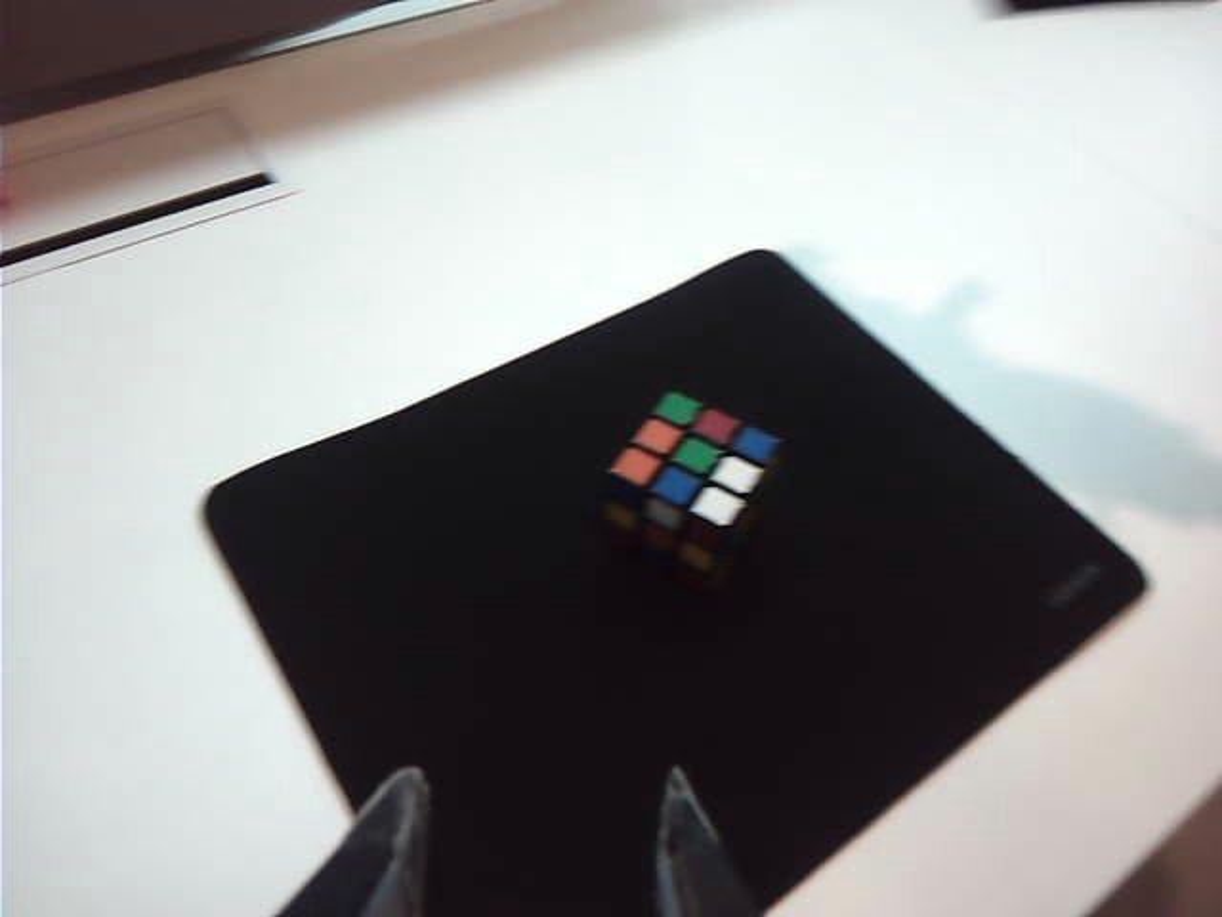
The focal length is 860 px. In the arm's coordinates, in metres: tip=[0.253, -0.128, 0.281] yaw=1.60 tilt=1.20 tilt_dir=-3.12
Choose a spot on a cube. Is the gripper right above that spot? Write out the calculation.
Cube: pixel (692, 480)
Spot straight below the gripper: below the image
Gap right in the image ~ 0.038 m
Gap up in the image ~ 0.196 m
Image right, in the arm's axes = (cos(yaw), sin(yaw)) = (cos(1.60), sin(1.60)) = (-0.029, 1.000)
Image up, in the arm's axes = (-sin(yaw), cos(yaw)) = (-1.000, -0.029)
Move = gap right * image right + gap up * image up = 0.038 * (-0.029, 1.000) + 0.196 * (-1.000, -0.029) = (-0.197, 0.032) m
Target = tip + move = (0.253, -0.128) + (-0.197, 0.032) = (0.056, -0.096) m
Length of the move = sqrt((-0.197)**2 + 0.032**2) = 0.200 m
Lined up (within 0.02 m)? 0.200 >= 0.02, so no
